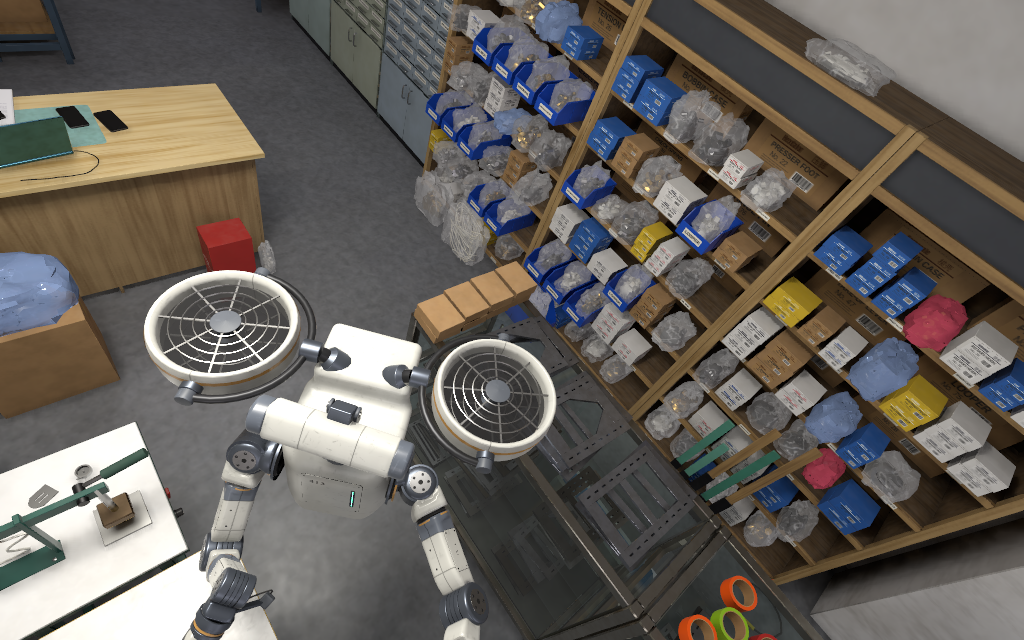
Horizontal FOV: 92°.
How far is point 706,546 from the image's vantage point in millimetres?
1574

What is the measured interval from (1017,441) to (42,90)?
5535 mm

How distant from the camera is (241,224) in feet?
8.27

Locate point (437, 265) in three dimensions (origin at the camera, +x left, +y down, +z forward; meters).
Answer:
(0.499, -0.365, 3.323)

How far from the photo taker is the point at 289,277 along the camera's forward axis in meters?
2.92

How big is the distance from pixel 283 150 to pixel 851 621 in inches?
173.37

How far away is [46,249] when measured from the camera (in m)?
2.17

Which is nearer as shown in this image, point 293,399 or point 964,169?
point 964,169

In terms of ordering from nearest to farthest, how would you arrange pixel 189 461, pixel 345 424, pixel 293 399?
pixel 345 424 → pixel 189 461 → pixel 293 399

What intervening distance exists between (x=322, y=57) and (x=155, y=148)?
2811mm

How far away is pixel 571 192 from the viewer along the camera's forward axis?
258.1 centimetres

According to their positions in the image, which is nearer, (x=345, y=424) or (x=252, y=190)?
(x=345, y=424)

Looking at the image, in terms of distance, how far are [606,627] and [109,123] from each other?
2853 millimetres

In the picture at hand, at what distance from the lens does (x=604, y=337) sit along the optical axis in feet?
9.26

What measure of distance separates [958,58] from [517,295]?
1.72 metres

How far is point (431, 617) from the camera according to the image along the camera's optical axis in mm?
2073

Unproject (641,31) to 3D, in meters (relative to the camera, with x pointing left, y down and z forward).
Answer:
(-0.549, -1.223, 2.101)

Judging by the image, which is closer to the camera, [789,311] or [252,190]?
[789,311]

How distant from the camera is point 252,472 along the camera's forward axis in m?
1.06

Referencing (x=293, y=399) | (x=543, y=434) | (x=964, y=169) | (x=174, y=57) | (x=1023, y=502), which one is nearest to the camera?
(x=543, y=434)

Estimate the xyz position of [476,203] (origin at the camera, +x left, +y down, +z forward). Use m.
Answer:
(0.227, -0.746, 3.173)

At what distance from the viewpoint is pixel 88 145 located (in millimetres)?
2111

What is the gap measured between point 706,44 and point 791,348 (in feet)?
4.13
